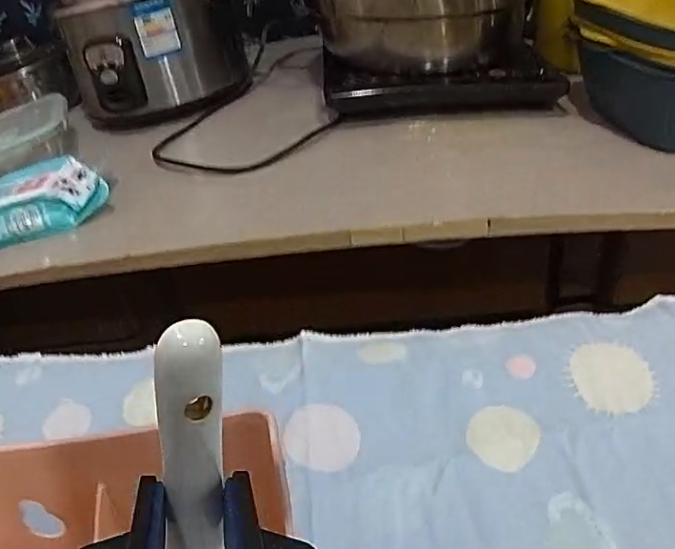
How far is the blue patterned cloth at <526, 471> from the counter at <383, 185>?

~12in

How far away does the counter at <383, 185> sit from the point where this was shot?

About 21in.

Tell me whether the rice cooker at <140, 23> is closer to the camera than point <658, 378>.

No.

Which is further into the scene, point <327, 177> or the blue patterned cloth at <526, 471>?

Point <327, 177>, I'd say.

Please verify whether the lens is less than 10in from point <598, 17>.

No.

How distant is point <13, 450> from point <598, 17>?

My estimate is 25in.

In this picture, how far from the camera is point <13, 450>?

I'd say 7in.

